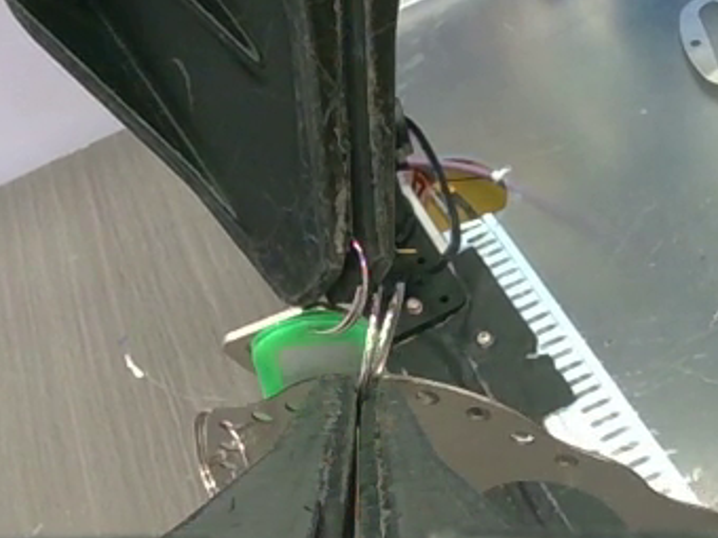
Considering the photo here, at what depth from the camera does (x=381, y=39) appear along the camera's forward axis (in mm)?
138

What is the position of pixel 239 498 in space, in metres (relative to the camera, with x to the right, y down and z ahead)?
(-0.012, 0.023, 0.092)

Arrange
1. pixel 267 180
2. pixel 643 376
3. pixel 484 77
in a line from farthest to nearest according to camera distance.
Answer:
pixel 484 77
pixel 643 376
pixel 267 180

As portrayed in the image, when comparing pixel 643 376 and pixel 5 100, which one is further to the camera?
pixel 5 100

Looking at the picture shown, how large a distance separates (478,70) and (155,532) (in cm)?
45.2

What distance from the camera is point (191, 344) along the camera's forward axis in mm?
659

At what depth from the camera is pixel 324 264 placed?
138mm

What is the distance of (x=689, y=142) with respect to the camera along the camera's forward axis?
654mm

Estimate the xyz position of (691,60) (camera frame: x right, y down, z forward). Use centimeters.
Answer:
(25.8, -16.2, 70.6)

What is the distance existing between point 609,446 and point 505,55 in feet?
1.249

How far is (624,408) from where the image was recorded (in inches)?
20.97

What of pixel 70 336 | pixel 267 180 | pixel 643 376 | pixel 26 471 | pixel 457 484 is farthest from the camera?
pixel 70 336

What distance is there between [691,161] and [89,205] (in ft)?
1.616

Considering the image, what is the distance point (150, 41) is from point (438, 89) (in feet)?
2.082

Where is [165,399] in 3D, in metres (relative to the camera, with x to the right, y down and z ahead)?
(-0.134, 0.091, 0.632)

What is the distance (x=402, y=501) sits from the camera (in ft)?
0.298

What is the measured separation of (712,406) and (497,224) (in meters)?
0.202

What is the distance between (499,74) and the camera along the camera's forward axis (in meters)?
0.761

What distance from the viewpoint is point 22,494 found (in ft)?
2.007

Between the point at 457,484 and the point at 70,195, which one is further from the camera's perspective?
the point at 70,195

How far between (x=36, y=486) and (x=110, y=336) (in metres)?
0.125

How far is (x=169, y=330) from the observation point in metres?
0.674

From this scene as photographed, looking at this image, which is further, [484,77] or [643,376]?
[484,77]
